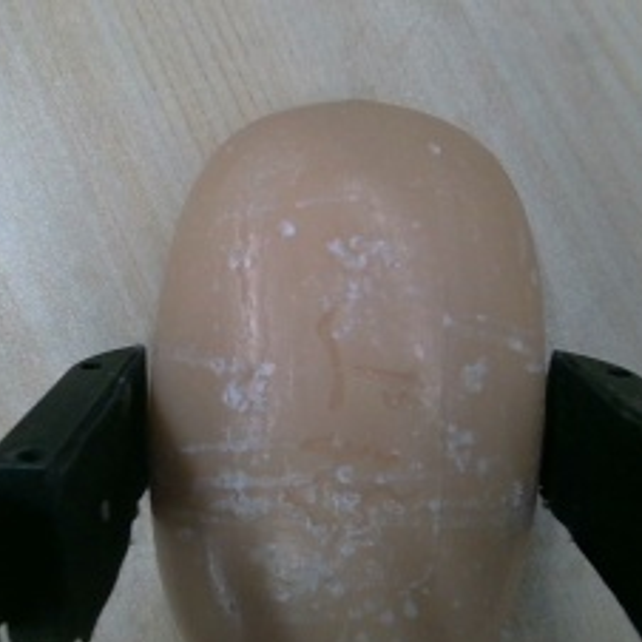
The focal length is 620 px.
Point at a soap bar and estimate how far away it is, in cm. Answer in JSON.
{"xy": [347, 367], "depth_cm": 7.2}
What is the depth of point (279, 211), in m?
0.075
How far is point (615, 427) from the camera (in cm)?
7.5
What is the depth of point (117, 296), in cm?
10.8
